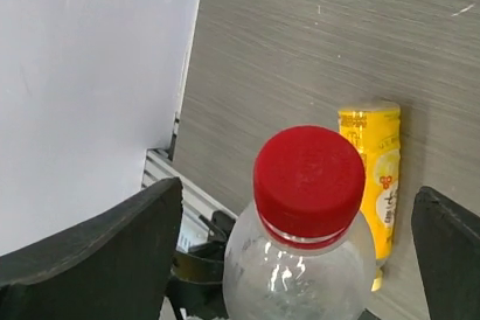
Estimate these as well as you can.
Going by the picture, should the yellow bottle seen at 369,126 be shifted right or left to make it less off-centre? Left.
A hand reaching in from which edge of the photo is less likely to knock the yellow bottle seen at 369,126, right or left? Left.
